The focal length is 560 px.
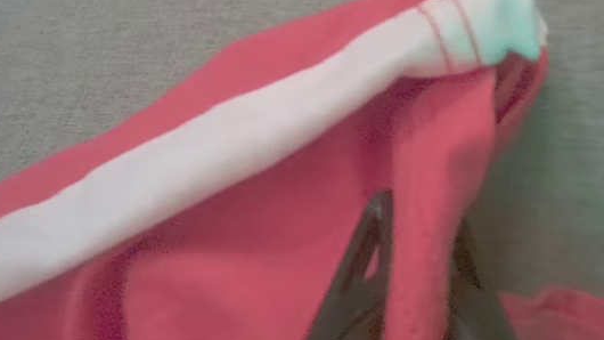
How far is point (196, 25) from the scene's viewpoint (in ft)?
0.571

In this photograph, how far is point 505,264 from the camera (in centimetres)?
10.7

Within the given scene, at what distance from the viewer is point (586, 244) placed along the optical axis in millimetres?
100

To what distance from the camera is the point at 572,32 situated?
118mm

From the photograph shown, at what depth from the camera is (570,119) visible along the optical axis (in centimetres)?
11.0

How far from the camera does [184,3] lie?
181 millimetres

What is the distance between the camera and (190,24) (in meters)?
0.175

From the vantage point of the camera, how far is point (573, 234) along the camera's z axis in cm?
10.2
